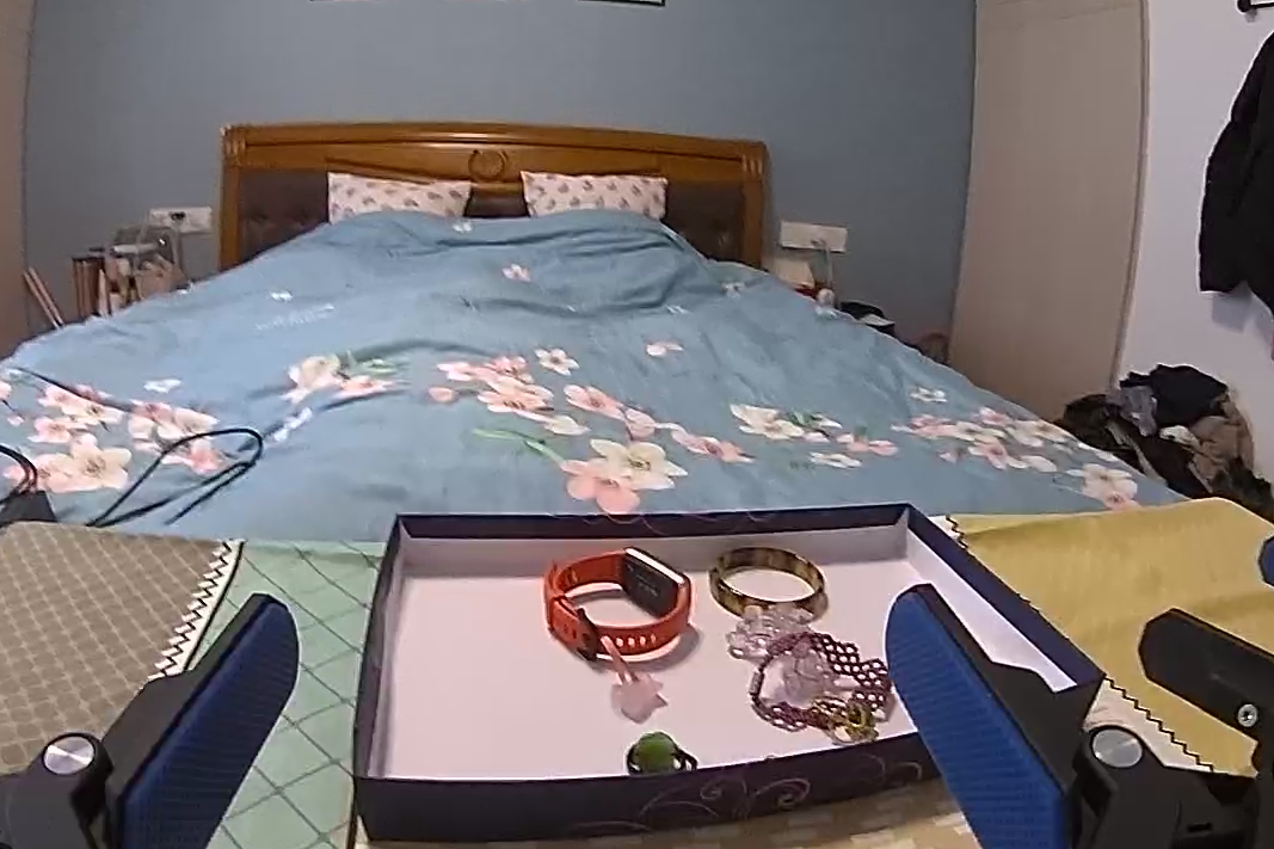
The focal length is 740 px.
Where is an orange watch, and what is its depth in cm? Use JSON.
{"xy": [639, 576], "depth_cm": 35.2}
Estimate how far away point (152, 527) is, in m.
0.56
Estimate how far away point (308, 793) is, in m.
0.22
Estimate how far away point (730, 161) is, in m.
2.34
